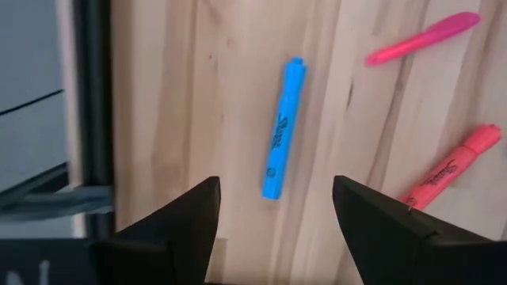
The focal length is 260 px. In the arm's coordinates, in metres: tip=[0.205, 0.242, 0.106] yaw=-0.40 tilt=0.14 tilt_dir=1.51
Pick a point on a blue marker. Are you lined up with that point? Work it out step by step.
Blue marker: pixel (279, 150)
Spot straight below the gripper: (274, 139)
Error right in the image ≈ 0.004 m
Error up in the image ≈ -0.009 m
Image right, in the arm's axes = (cos(yaw), sin(yaw)) = (cos(-0.40), sin(-0.40)) = (0.921, -0.389)
Image up, in the arm's axes = (-sin(yaw), cos(yaw)) = (0.389, 0.921)
Move = error right × image right + error up × image up = 0.004 × (0.921, -0.389) + (-0.009) × (0.389, 0.921) = (0.000, -0.010) m
Target = tip + move = (0.205, 0.242) + (0.000, -0.010) = (0.205, 0.232) m
Length of the move = √(0.000² + (-0.010)²) = 0.010 m
Lined up (within 0.02 m)? 0.010 < 0.02, so yes
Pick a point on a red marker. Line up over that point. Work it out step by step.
Red marker: pixel (451, 165)
Spot straight below the gripper: (274, 139)
Error right in the image ≈ 0.161 m
Error up in the image ≈ -0.025 m
Image right, in the arm's axes = (cos(yaw), sin(yaw)) = (cos(-0.40), sin(-0.40)) = (0.921, -0.389)
Image up, in the arm's axes = (-sin(yaw), cos(yaw)) = (0.389, 0.921)
Move = error right × image right + error up × image up = 0.161 × (0.921, -0.389) + (-0.025) × (0.389, 0.921) = (0.139, -0.086) m
Target = tip + move = (0.205, 0.242) + (0.139, -0.086) = (0.344, 0.156) m
Length of the move = √(0.139² + (-0.086)²) = 0.163 m
Lined up already (within 0.02 m)? 0.163 ≥ 0.02, so no
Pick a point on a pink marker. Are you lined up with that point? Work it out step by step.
Pink marker: pixel (425, 37)
Spot straight below the gripper: (274, 139)
Error right in the image ≈ 0.120 m
Error up in the image ≈ 0.082 m
Image right, in the arm's axes = (cos(yaw), sin(yaw)) = (cos(-0.40), sin(-0.40)) = (0.921, -0.389)
Image up, in the arm's axes = (-sin(yaw), cos(yaw)) = (0.389, 0.921)
Move = error right × image right + error up × image up = 0.120 × (0.921, -0.389) + 0.082 × (0.389, 0.921) = (0.142, 0.029) m
Target = tip + move = (0.205, 0.242) + (0.142, 0.029) = (0.347, 0.271) m
Length of the move = √(0.142² + 0.029²) = 0.145 m
Lined up (within 0.02 m)? 0.145 ≥ 0.02, so no
